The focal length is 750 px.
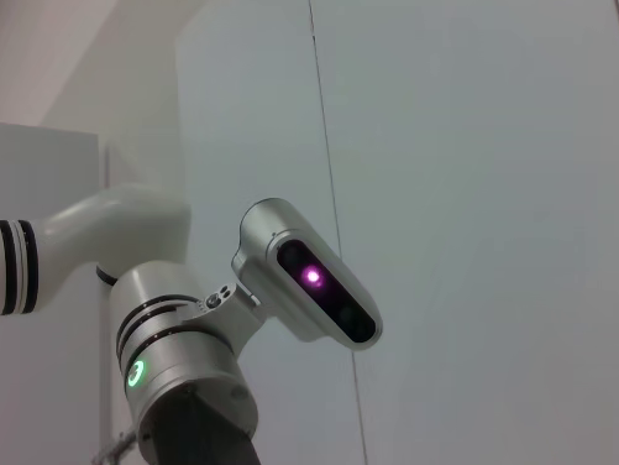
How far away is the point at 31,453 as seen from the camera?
115.1 cm

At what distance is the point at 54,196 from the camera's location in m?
1.22

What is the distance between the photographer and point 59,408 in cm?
117.7

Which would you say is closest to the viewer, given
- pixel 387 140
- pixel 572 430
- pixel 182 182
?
pixel 572 430

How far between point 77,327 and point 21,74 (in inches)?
24.50

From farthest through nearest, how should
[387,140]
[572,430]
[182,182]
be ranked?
[182,182] > [387,140] > [572,430]

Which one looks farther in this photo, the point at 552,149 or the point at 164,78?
the point at 164,78

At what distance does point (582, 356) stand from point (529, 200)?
0.386ft

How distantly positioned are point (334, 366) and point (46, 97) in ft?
3.18

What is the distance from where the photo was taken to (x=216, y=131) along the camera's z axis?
0.92 m

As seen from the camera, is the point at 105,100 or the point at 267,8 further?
the point at 105,100

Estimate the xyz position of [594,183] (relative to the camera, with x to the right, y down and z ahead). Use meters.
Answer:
(0.194, -0.033, 0.504)

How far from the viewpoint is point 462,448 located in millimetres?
581

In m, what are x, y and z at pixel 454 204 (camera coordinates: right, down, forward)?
(0.118, -0.023, 0.603)

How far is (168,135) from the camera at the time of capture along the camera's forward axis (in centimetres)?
102.5

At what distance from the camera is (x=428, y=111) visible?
2.080ft

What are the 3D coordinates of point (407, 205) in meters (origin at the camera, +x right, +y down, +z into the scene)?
(0.085, -0.023, 0.647)

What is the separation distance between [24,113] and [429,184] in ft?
3.77

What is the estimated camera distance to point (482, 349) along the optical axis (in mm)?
572

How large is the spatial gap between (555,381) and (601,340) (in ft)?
0.15

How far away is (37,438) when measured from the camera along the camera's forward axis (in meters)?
1.16

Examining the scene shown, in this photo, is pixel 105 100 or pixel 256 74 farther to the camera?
pixel 105 100

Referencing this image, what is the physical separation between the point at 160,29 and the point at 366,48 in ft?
1.50
